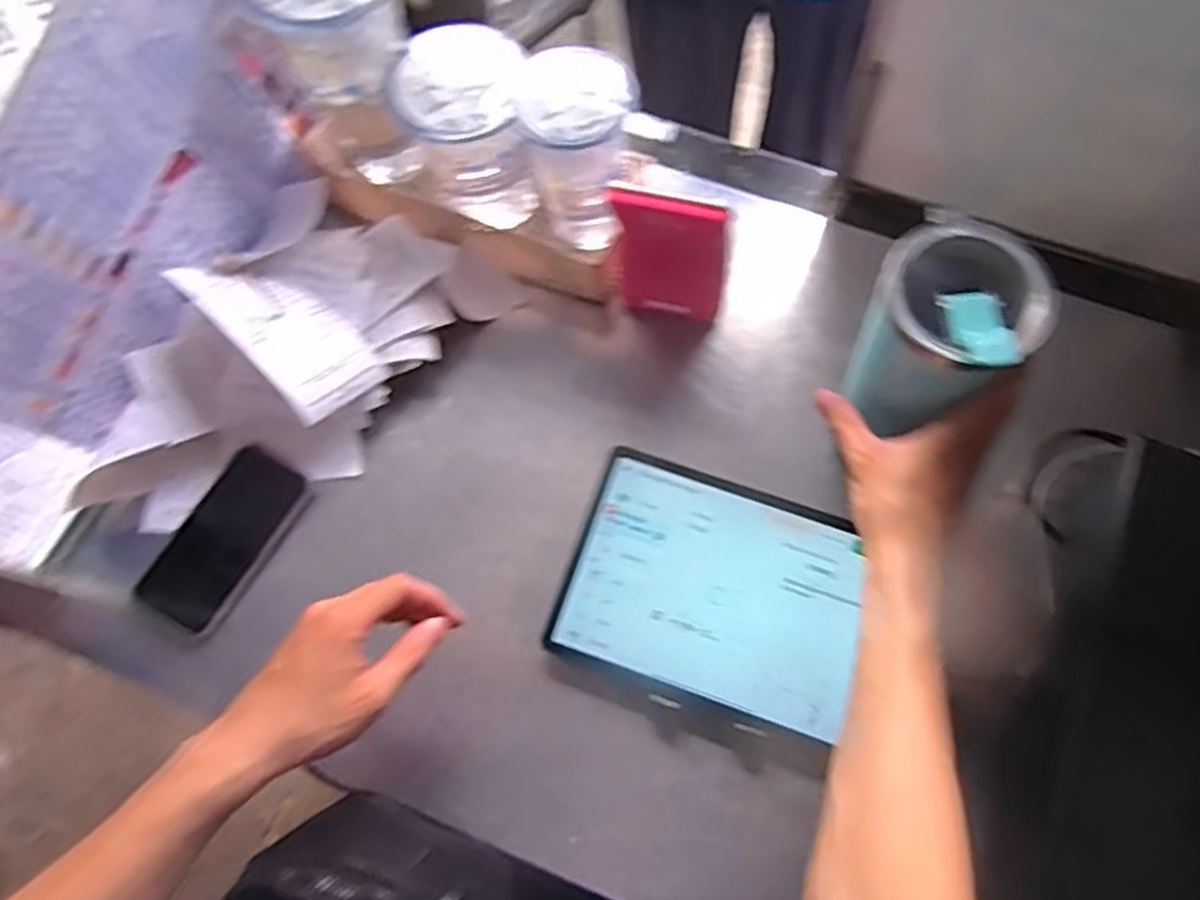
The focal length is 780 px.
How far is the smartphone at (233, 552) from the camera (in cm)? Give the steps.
Edge pixels: (283, 463), (165, 620)
Actual size across the line of sight ≈ 15.5 cm
Size in pixels = sqrt((283 - 165)^2 + (620 - 463)^2) = 196 px
Distance = focal length * actual size / size in pixels = 780 * 15.5 / 196 = 61.7 cm
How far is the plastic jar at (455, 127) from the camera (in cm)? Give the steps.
Edge pixels: (468, 24), (486, 227)
Actual size across the line of sight ≈ 17.5 cm
Size in pixels = sqrt((486 - 468)^2 + (227 - 24)^2) = 204 px
Distance = focal length * actual size / size in pixels = 780 * 17.5 / 204 = 66.9 cm
